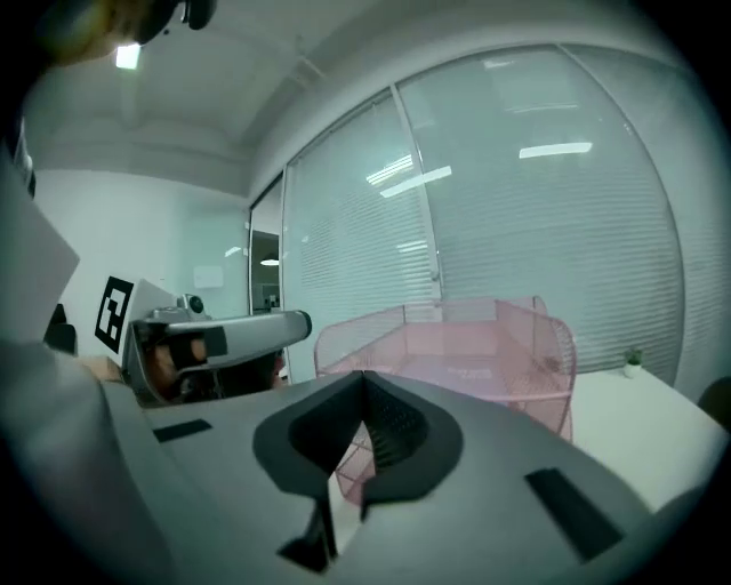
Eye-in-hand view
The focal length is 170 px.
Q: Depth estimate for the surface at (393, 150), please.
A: Roughly 0.712 meters.
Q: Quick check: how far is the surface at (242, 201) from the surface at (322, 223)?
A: Roughly 1.619 meters.
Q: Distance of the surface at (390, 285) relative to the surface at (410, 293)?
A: Roughly 0.100 meters.
